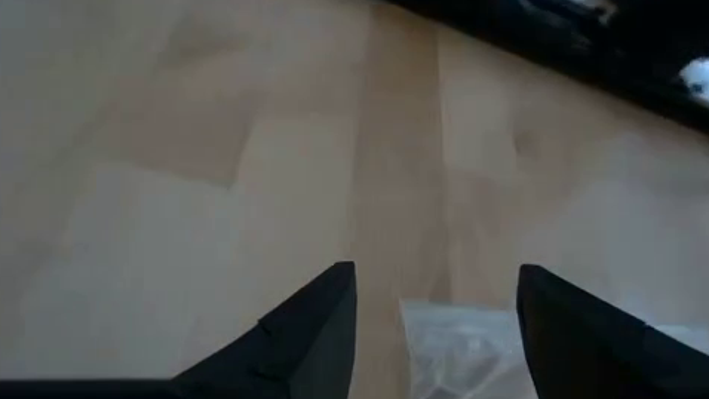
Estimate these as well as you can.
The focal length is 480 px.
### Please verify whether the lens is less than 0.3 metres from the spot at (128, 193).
Yes.

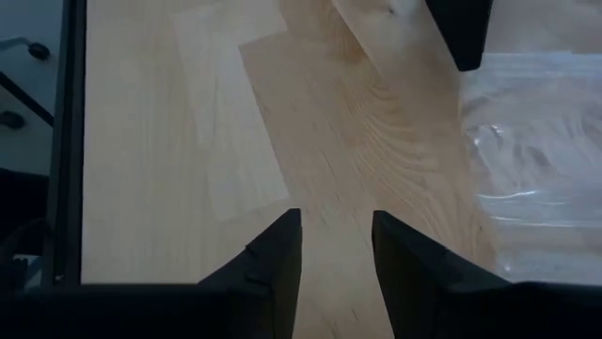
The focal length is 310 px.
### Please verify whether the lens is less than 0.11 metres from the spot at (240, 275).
Yes.

